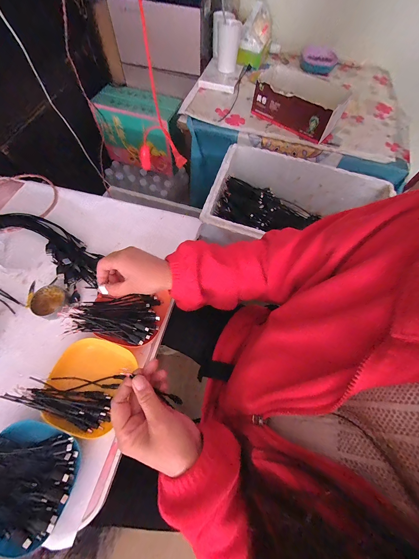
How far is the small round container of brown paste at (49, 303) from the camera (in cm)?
44.6
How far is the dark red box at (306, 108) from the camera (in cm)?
69.7
